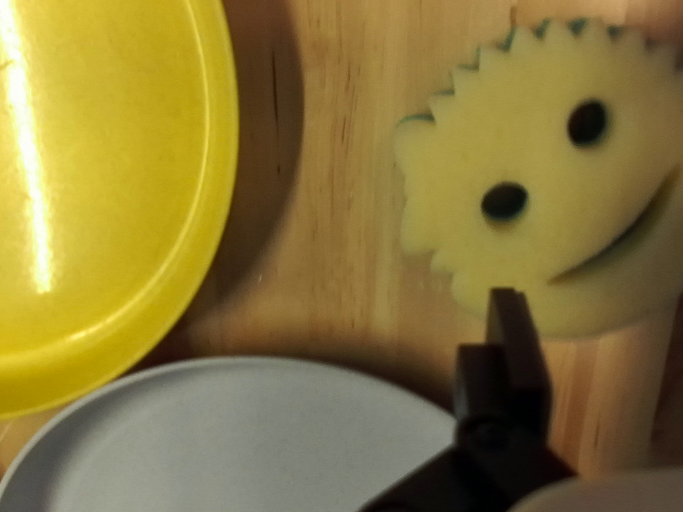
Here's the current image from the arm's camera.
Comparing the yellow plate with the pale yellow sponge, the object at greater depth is the yellow plate.
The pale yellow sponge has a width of 90 millimetres.
